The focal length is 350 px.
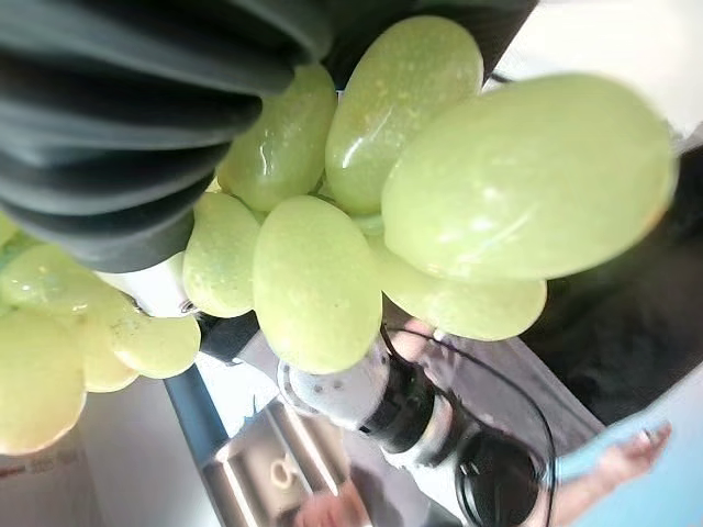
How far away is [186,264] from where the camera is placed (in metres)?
0.089

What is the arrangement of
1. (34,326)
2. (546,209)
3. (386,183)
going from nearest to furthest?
(546,209) < (386,183) < (34,326)

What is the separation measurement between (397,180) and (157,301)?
72 mm

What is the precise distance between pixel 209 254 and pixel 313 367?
3.9 centimetres

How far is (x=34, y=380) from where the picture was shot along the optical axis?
10.1cm

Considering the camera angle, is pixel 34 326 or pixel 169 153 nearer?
pixel 169 153

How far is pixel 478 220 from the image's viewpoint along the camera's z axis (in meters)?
0.063

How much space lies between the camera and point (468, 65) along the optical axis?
0.070 m

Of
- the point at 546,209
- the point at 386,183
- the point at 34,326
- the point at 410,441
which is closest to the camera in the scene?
the point at 546,209

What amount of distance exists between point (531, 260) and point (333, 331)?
43 mm

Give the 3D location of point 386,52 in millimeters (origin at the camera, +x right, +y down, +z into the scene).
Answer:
(11, -47, 71)

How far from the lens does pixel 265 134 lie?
82 mm

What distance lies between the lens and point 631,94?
5.3 cm

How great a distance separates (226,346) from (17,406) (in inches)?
4.22

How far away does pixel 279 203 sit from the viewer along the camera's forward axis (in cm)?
8.8

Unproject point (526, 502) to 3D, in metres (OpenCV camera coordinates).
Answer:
(0.121, 0.138, 0.217)

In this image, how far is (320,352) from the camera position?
0.081 metres

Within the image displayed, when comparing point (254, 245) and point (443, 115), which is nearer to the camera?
point (443, 115)

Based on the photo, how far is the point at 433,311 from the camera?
0.094 m

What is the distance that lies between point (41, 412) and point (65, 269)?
43 mm

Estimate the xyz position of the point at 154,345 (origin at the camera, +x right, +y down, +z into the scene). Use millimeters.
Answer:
(-63, 23, 123)

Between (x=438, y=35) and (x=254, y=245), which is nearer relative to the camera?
(x=438, y=35)
